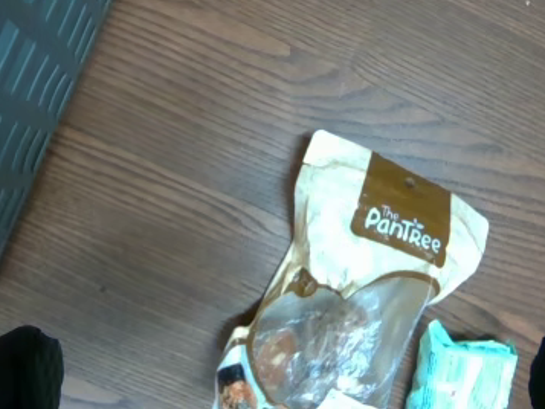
Question: What's the depth to the point at column 481, row 278?
Answer: 38.8 cm

Question: ok so the point at column 536, row 379 and the point at column 426, row 333, which one is further away from the camera in this shot
Answer: The point at column 426, row 333

Question: Camera-to-point at column 348, row 356 range?
Answer: 33.2 cm

